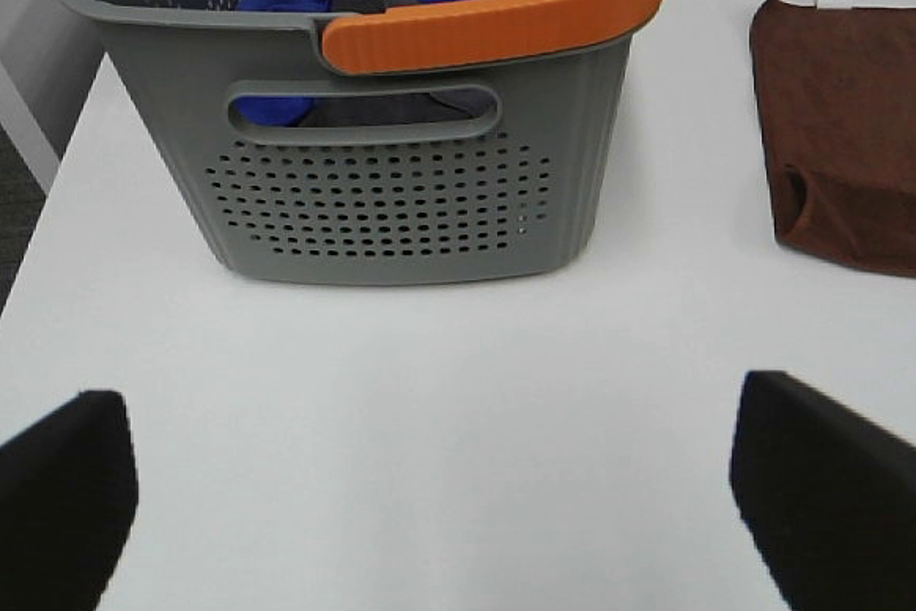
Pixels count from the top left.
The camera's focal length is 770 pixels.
Operator: Question for the scene: gripper goes 0.5 m ahead in its facing direction — is the grey perforated orange-rimmed plastic basket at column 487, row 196 still beyond it? (Y/N)
Robot: N
Operator: Which way to the grey perforated orange-rimmed plastic basket from the tool tip, left or right? Answer in a sentence.
Robot: To bring the tool in line with the grey perforated orange-rimmed plastic basket, nudge it right.
